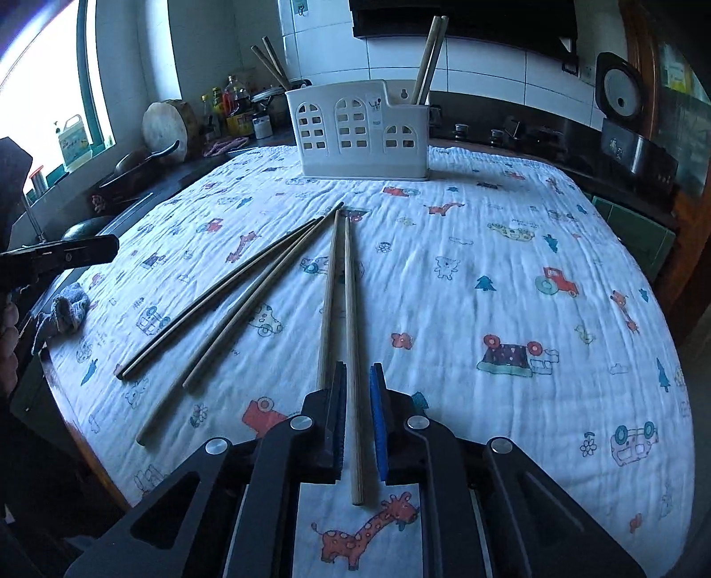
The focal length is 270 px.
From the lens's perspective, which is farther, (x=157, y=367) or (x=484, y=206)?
(x=484, y=206)

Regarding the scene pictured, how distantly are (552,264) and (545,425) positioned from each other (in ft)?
0.504

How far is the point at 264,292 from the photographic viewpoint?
0.203 m

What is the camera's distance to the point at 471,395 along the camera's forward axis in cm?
13.1

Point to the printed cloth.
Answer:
(511, 285)

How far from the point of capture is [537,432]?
0.109 metres

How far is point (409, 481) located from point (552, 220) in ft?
1.071

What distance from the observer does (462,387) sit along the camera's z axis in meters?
0.136

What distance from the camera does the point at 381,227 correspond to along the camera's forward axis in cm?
25.3

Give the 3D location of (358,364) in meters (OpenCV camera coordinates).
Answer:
(0.002, 0.035, 0.152)

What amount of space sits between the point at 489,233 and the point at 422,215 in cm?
7.1

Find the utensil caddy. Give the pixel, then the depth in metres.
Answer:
[359,134], 0.312 metres

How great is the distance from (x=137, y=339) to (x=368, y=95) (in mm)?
365

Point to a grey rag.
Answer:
(62, 311)

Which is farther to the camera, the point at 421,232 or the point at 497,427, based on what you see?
the point at 421,232

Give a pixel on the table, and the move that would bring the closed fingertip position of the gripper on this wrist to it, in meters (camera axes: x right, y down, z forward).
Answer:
(556, 231), offset (0.223, -0.115, 0.107)

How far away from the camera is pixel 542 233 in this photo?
234mm

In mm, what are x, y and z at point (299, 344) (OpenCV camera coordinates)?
(-34, 26, 167)

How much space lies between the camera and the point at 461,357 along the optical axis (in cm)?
14.9

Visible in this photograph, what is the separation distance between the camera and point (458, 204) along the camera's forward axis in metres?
0.277

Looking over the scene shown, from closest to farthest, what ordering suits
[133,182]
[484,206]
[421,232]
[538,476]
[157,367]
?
[538,476]
[157,367]
[421,232]
[484,206]
[133,182]
